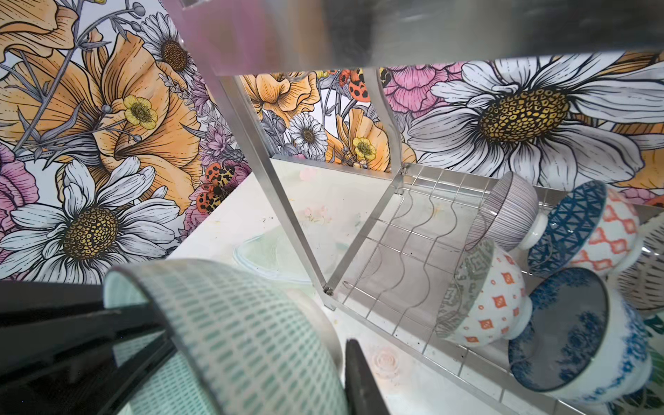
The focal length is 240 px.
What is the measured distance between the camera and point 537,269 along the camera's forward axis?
0.292 m

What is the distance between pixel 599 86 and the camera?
0.310m

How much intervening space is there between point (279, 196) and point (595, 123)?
0.431 meters

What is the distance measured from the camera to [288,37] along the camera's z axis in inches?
3.77

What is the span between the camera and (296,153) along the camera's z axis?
28.89 inches

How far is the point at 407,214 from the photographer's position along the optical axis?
0.411m

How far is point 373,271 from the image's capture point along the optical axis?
0.357 meters

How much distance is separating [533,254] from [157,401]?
41.4cm

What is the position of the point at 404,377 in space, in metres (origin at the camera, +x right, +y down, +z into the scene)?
(0.092, 0.204, 0.294)

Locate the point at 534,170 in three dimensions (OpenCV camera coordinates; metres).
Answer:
(0.342, -0.058, 0.410)

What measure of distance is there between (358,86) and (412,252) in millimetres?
320

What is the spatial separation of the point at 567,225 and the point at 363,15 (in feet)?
1.134

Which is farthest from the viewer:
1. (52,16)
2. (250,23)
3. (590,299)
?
(52,16)

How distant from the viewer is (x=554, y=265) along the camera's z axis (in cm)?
26.2

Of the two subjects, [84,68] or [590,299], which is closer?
[590,299]

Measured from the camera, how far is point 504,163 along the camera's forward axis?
428 mm

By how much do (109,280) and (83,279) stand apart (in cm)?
60.0

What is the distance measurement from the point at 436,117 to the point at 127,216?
26.41 inches

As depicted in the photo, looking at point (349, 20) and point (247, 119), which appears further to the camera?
point (247, 119)

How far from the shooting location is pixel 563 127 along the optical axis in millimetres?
354

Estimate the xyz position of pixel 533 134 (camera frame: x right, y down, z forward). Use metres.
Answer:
(0.310, -0.104, 0.378)

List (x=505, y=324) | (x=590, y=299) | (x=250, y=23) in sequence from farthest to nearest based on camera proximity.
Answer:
(x=590, y=299) → (x=505, y=324) → (x=250, y=23)

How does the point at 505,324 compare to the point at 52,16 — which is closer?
the point at 505,324
